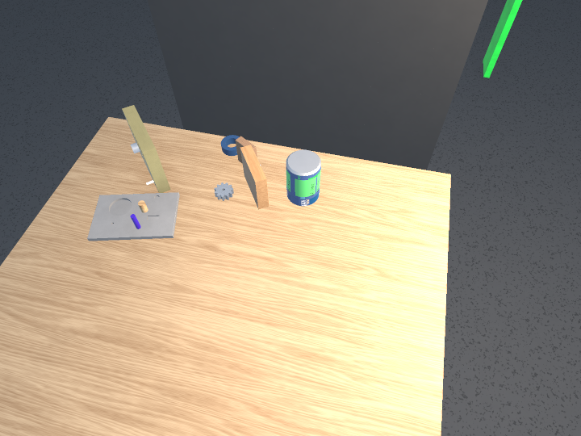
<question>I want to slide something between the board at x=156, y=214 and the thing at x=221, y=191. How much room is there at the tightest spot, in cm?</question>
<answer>Roughly 8 cm.</answer>
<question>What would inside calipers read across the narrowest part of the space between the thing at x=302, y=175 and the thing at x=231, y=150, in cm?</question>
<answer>Roughly 16 cm.</answer>
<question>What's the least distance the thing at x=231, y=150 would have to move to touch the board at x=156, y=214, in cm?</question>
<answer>Roughly 16 cm.</answer>
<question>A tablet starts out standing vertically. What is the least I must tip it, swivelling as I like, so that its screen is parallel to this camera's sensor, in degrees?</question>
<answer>Roughly 54 deg.</answer>
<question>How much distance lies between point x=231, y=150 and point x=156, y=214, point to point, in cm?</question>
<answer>Roughly 24 cm.</answer>
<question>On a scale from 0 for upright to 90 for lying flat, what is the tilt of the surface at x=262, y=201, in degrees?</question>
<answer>Roughly 0 deg.</answer>
